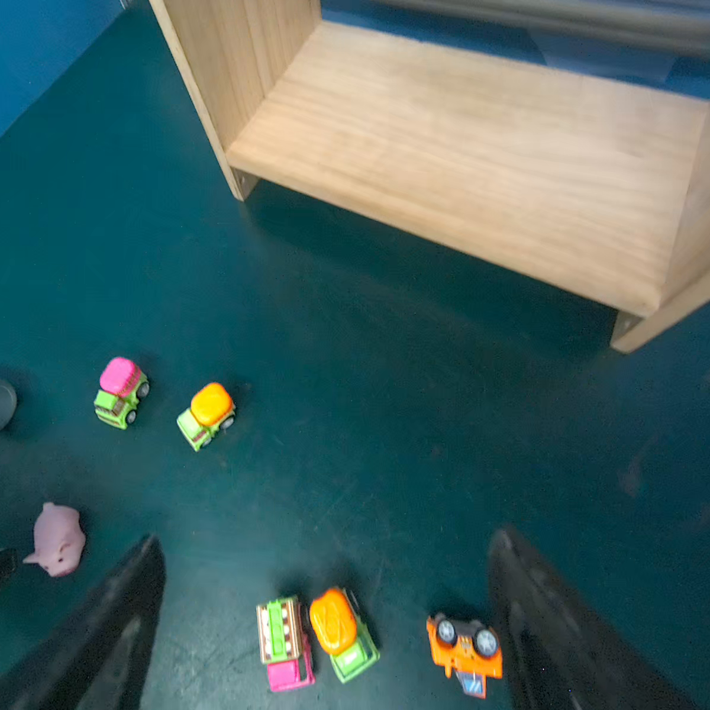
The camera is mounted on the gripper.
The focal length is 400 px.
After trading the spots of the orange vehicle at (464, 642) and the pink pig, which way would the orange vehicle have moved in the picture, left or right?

Left.

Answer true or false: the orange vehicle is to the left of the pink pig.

False.

